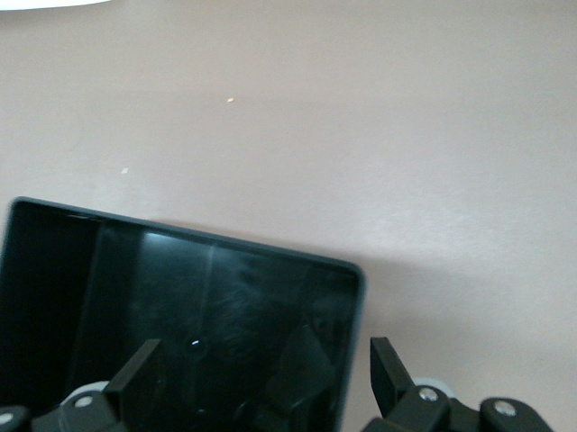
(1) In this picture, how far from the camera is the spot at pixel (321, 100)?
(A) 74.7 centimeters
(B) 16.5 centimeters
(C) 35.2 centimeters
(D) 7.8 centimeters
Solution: C
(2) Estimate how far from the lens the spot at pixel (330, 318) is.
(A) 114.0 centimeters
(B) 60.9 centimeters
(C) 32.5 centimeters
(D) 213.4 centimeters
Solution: C
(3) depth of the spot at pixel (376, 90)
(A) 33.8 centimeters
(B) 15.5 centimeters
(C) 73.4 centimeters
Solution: A
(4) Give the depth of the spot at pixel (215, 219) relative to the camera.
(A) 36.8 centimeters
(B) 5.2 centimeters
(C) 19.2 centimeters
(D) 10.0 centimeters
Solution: A
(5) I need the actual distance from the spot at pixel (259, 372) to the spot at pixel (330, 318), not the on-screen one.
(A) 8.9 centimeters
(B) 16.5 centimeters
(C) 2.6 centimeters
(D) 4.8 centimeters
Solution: A
